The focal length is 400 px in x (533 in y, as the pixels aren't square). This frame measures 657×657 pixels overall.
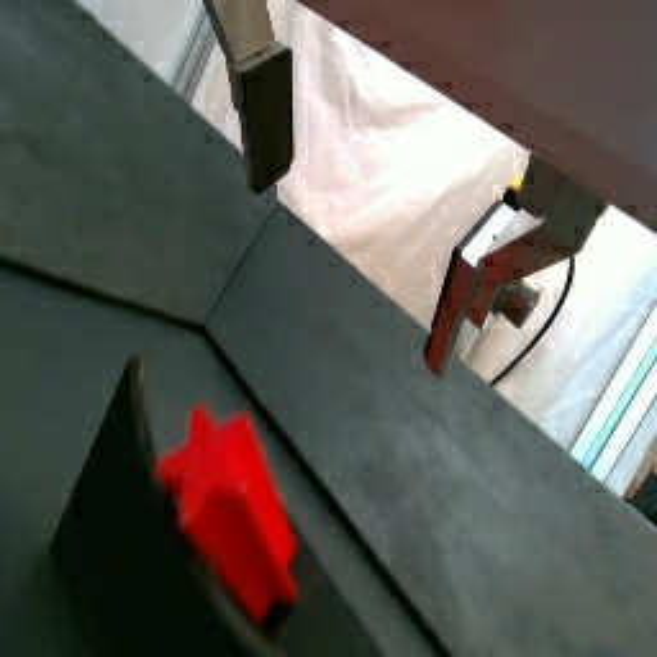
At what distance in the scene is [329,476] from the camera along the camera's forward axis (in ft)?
1.206

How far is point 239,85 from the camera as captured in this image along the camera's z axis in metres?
0.136

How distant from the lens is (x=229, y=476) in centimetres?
13.5

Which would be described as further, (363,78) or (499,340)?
(363,78)

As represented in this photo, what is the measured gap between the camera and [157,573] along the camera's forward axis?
0.140 metres

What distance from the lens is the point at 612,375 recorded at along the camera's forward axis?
44.6 cm

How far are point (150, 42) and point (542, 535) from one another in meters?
1.029

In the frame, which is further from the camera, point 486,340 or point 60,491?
point 486,340

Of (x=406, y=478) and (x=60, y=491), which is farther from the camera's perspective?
(x=406, y=478)

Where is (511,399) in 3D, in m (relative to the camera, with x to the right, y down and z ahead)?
(0.242, 0.064, 0.507)

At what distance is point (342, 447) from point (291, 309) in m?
0.157

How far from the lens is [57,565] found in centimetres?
17.0

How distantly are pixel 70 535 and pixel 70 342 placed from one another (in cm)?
15.9

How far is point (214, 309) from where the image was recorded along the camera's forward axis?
486mm

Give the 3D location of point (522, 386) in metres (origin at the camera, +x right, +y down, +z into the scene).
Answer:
(0.253, 0.052, 0.503)

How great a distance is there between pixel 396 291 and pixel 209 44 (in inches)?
27.02

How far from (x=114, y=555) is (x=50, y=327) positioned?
0.194 meters

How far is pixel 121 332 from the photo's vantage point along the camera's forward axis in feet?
1.165

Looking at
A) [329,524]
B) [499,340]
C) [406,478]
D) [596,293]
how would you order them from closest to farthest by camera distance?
1. [329,524]
2. [406,478]
3. [596,293]
4. [499,340]

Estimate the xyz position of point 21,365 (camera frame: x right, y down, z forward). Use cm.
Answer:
(-18.3, 1.6, 24.4)

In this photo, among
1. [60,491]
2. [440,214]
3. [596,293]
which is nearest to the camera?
[60,491]

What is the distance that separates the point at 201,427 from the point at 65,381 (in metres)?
0.165

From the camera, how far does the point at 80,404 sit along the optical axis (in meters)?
0.253
